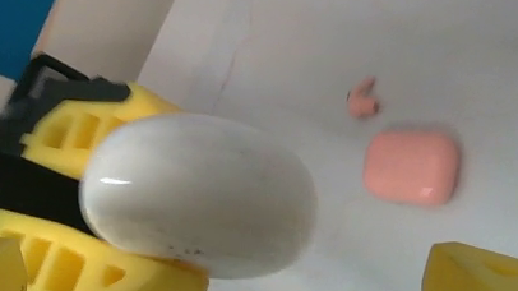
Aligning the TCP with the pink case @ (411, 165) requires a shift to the right.
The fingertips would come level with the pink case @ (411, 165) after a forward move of 0.182 m.
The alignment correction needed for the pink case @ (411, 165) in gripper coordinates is 0.115 m right and 0.106 m down.
